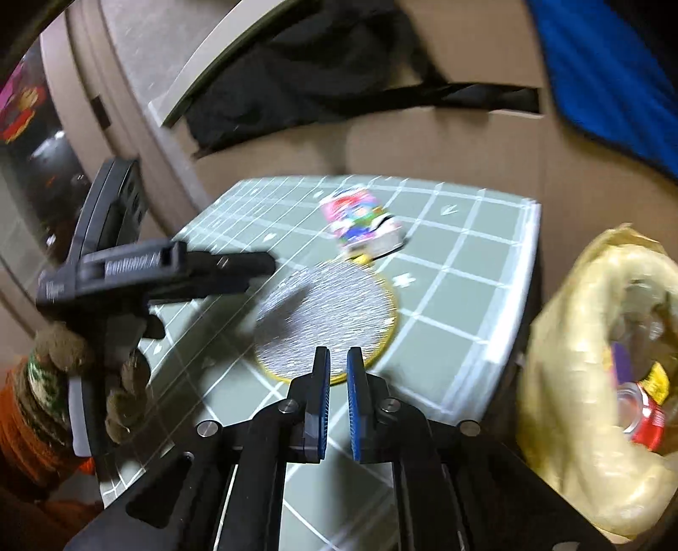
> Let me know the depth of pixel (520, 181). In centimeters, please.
The camera is 20.7 centimeters from pixel (520, 181).
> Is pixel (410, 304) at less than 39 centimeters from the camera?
yes
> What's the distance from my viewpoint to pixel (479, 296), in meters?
Maybe 0.166 meters.
